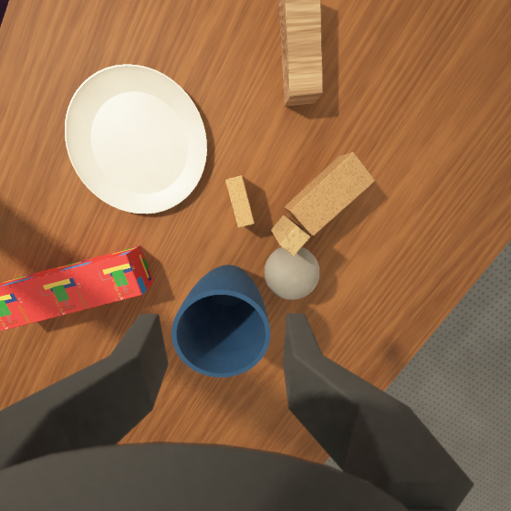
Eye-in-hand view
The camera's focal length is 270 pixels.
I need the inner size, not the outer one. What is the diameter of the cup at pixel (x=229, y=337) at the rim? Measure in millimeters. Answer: 82
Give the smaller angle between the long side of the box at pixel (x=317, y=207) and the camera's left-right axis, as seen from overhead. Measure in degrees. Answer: 43
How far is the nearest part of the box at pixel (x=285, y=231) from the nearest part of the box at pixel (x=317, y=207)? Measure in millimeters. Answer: 4
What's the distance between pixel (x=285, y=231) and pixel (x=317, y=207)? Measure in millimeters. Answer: 49
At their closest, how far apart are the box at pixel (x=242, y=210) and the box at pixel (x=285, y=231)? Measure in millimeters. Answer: 26
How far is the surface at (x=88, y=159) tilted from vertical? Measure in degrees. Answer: 72
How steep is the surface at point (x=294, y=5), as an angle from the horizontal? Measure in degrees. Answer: 0
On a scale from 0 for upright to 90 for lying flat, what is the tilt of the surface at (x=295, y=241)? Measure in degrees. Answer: 90
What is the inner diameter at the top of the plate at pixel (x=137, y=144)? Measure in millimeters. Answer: 154
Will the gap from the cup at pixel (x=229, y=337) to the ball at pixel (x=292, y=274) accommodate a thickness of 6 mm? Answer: Yes
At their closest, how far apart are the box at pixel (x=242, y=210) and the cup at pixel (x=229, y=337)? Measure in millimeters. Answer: 48
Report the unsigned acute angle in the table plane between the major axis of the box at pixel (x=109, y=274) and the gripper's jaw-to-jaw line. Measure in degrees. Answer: 14
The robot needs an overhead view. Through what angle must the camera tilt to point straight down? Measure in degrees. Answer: 15
